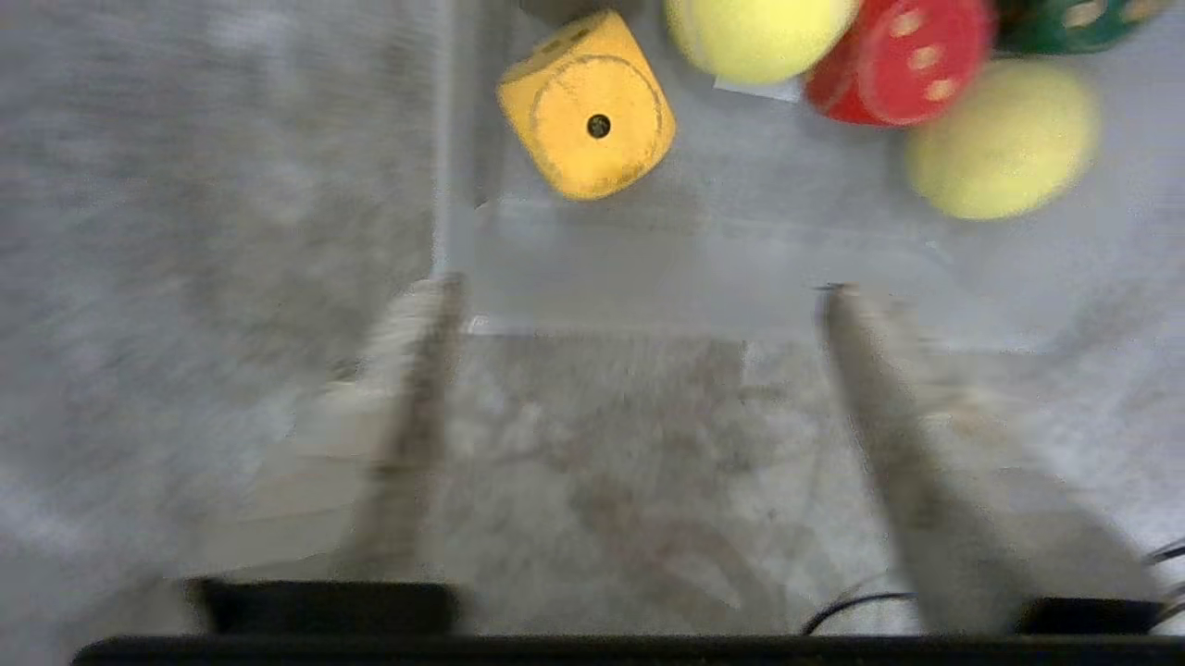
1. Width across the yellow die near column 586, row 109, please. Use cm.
5.1 centimetres
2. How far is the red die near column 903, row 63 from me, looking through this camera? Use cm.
21.5 centimetres
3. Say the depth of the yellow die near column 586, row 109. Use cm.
20.9 centimetres
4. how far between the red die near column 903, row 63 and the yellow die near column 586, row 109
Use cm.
11.7 centimetres
